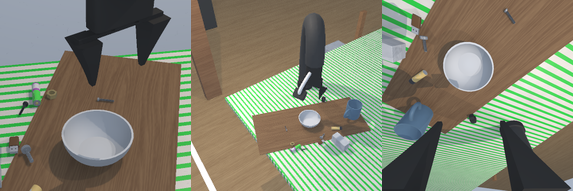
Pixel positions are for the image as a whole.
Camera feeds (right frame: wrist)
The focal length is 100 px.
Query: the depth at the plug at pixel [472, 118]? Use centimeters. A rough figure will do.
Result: approximately 32 centimeters
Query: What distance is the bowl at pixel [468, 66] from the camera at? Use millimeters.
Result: approximately 234 millimeters
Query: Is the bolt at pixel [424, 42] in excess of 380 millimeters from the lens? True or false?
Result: false
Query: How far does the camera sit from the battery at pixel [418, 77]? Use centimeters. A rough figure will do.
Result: approximately 24 centimeters
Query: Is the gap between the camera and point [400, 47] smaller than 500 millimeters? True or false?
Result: true
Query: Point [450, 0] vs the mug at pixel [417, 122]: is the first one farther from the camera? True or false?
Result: false
